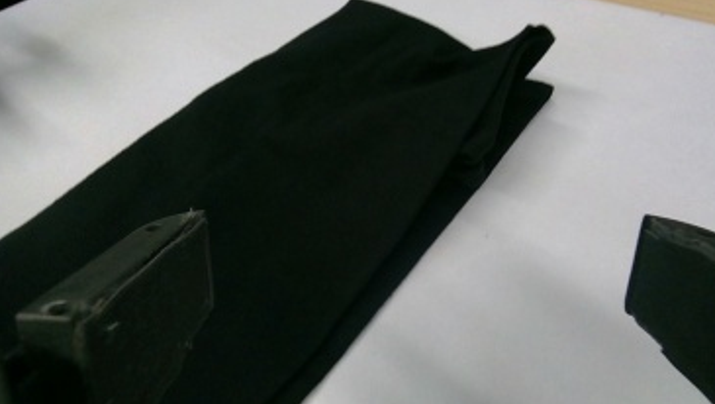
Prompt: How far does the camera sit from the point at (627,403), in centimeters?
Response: About 16.1 centimetres

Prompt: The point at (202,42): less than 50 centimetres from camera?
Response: Yes

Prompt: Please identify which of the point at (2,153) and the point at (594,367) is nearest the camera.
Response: The point at (594,367)

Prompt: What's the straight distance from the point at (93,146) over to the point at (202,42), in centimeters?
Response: About 13.5 centimetres

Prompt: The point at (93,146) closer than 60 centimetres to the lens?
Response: Yes

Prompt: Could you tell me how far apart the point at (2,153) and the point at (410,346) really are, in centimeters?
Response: About 33.8 centimetres

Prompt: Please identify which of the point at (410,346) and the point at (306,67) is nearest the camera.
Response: The point at (410,346)

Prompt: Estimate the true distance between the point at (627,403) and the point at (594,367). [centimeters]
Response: About 1.6 centimetres

